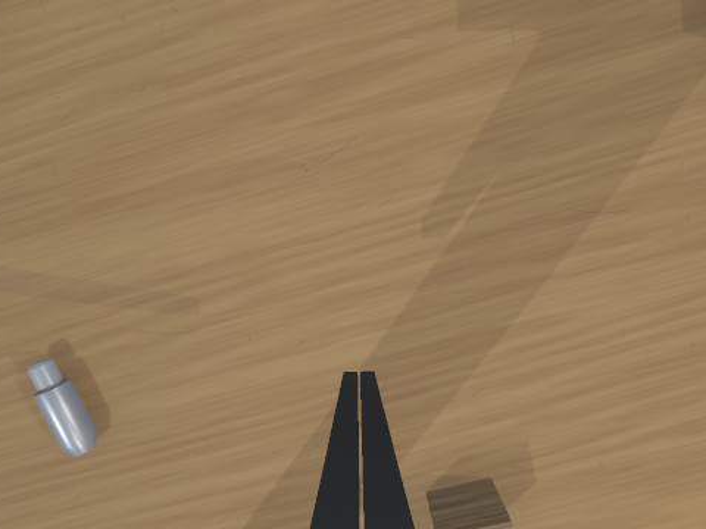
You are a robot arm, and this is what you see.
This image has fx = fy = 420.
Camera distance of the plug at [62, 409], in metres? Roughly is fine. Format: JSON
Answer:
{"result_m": 0.20}
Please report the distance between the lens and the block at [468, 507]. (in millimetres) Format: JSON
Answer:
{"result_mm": 208}
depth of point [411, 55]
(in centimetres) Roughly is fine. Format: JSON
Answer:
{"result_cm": 19}
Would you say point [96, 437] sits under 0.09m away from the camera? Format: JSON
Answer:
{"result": false}
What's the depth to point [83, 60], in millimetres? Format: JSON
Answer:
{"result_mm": 190}
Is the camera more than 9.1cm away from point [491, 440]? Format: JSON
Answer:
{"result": true}
